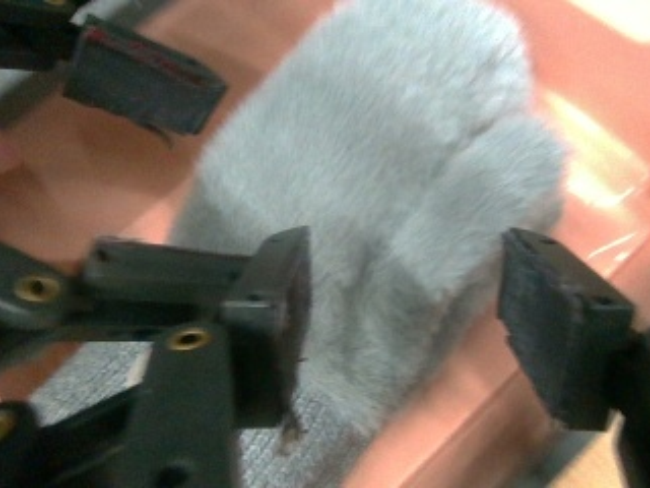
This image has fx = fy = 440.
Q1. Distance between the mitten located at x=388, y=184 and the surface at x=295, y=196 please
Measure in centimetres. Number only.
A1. 2.6

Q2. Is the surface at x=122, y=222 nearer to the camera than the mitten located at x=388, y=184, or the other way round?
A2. mitten located at x=388, y=184

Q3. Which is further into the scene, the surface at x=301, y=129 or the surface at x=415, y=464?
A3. surface at x=415, y=464

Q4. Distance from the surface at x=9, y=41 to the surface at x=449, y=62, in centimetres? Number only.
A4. 11.5

